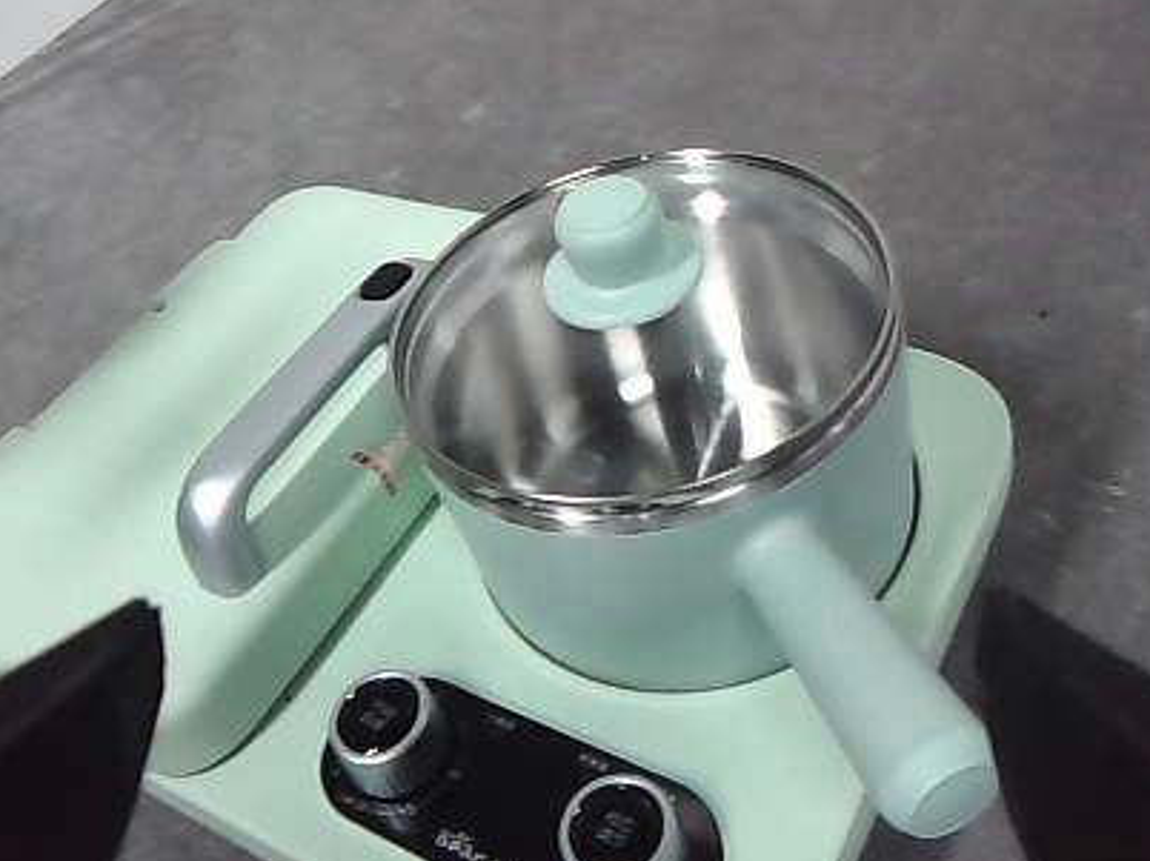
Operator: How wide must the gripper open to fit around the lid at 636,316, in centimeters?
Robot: 10.1 cm
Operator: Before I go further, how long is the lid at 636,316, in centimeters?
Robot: 15.1 cm
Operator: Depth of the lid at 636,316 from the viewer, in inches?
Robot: 14.3 in
